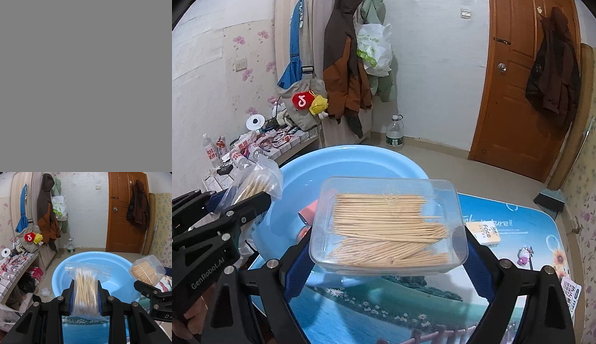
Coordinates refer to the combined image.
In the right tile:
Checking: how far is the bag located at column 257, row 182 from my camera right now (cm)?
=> Depth: 14.1 centimeters.
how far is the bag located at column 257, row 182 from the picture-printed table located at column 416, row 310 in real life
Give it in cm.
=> Close to 24.1 centimeters.
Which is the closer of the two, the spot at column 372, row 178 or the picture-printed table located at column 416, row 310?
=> It looks like the spot at column 372, row 178 is nearer.
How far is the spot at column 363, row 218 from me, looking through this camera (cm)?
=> The spot at column 363, row 218 sits about 10.2 centimeters away.
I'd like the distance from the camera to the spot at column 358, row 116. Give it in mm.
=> About 1328 millimeters from the camera.
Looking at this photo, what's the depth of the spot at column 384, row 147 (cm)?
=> I'd say 164.2 centimeters.
